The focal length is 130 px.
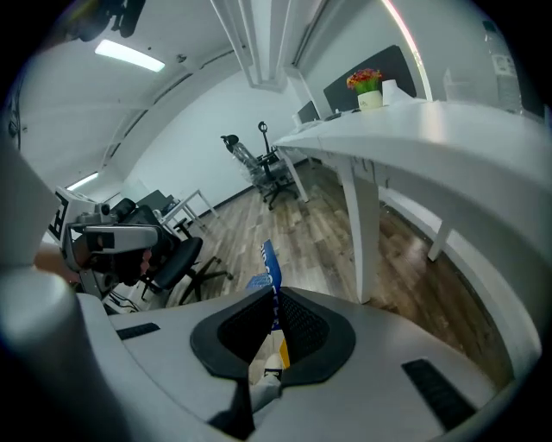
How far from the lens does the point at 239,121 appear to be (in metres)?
2.250

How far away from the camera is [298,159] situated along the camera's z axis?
9.310 feet

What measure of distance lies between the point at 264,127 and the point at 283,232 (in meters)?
1.921

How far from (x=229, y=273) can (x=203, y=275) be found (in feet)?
0.913

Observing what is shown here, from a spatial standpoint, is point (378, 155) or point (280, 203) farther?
point (280, 203)

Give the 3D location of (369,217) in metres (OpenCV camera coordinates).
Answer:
(0.189, -0.010, 0.231)

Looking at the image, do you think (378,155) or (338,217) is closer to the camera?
(378,155)

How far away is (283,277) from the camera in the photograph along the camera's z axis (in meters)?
0.893

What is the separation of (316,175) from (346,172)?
2.009 meters

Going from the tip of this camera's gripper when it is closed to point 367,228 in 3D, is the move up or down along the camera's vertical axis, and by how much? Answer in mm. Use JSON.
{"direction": "up", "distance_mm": 41}

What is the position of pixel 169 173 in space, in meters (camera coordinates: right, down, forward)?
(-2.681, -1.227, 2.639)

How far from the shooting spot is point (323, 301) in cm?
7.8

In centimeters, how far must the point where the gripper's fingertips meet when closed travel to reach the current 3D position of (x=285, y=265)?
91.0

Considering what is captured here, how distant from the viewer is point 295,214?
4.731ft

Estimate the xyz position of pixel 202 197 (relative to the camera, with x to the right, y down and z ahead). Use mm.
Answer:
(-1479, -510, 2393)

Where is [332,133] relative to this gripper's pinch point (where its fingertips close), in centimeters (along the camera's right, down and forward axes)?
(8.1, -17.0, 3.7)

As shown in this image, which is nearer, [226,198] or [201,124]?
[201,124]

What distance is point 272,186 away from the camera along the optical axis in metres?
1.960

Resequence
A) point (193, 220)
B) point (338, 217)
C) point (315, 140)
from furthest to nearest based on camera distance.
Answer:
1. point (193, 220)
2. point (338, 217)
3. point (315, 140)

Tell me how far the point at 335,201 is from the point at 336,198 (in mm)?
46

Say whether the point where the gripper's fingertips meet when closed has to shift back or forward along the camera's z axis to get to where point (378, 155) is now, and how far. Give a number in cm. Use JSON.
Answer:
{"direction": "back", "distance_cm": 3.2}

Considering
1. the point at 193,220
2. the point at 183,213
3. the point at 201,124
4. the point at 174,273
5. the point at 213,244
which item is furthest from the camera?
the point at 183,213

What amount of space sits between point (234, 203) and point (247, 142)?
4.609 feet

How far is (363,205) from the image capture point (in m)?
0.213

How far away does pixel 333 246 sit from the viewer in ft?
2.922

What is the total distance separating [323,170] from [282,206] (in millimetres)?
1042

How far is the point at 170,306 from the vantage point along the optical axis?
115.9 cm
